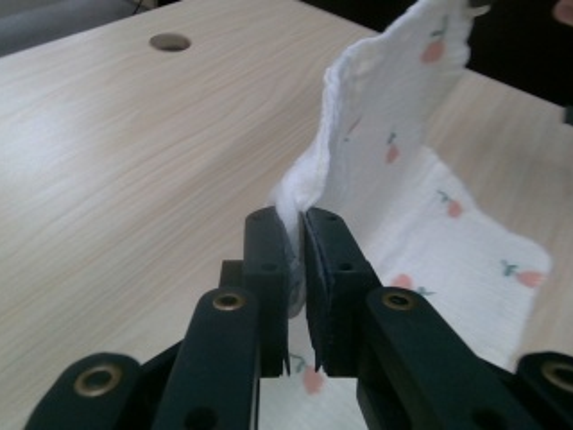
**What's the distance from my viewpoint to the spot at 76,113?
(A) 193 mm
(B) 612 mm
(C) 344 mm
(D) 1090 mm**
(C) 344 mm

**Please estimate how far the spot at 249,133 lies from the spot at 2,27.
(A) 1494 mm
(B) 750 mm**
(A) 1494 mm

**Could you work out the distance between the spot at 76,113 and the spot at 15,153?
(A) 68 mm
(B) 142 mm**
(A) 68 mm

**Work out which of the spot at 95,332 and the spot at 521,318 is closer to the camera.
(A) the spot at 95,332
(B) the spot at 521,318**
(A) the spot at 95,332

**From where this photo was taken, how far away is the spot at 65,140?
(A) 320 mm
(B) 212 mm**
(A) 320 mm

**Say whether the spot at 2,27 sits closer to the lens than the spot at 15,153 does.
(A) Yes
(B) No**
(B) No

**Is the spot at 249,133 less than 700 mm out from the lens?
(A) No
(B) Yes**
(B) Yes

